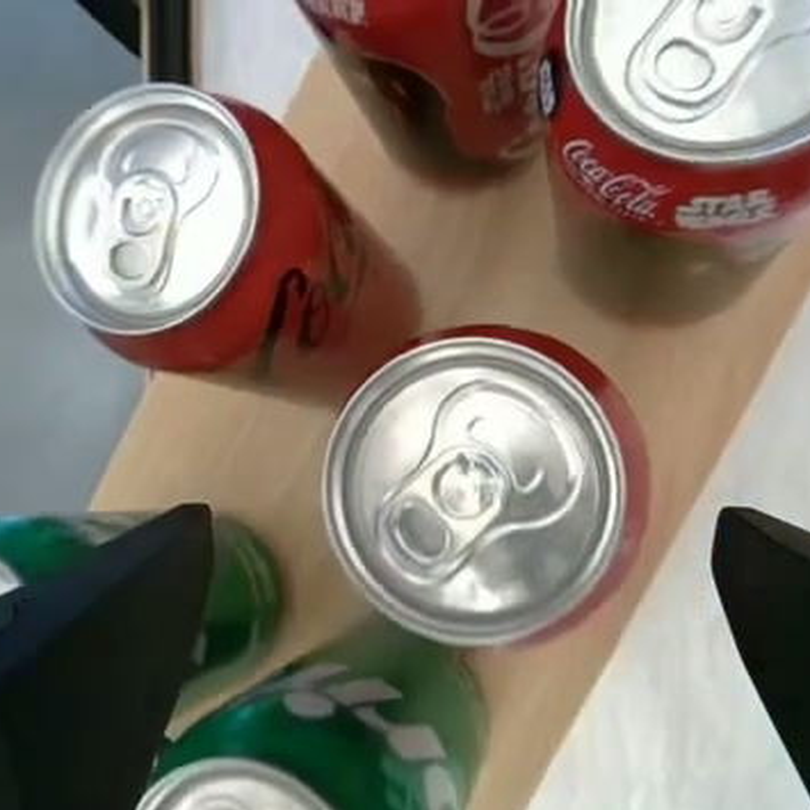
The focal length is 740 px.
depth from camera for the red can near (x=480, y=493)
approximately 13.0cm
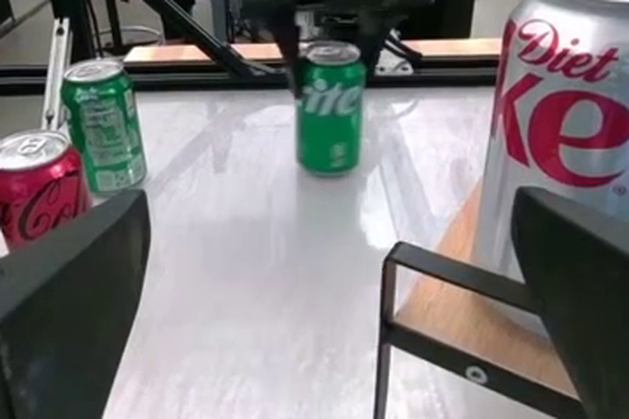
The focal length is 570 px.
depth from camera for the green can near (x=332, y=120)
approximately 56.5cm
